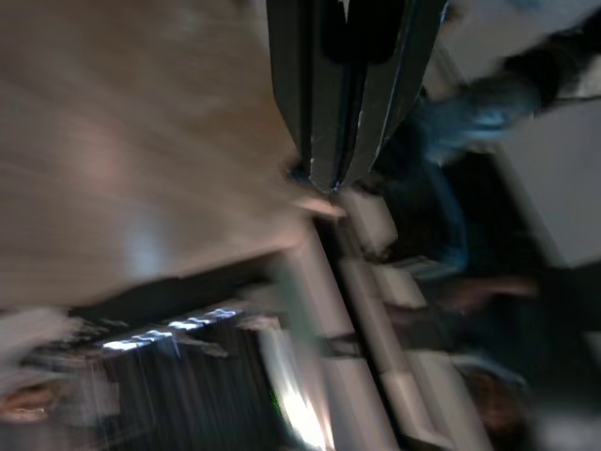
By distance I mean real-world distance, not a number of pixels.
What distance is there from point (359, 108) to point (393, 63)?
0.41 inches

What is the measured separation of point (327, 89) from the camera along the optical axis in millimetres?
70

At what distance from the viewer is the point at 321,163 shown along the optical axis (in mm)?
92

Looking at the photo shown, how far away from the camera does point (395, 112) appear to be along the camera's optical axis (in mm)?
78

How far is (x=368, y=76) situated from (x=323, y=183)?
0.131ft

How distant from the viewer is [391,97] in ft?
0.24

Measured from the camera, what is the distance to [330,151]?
0.09 metres

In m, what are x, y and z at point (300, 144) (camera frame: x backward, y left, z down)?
(-0.088, 0.000, -0.017)

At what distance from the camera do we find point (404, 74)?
0.07m

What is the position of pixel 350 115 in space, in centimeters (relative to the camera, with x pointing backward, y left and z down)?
(-7.6, -1.0, -2.1)

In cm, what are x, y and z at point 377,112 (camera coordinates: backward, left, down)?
(-7.6, -1.5, -2.1)

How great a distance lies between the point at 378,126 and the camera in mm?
80

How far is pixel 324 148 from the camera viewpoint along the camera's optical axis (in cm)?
8.5

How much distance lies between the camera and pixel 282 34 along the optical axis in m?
0.07
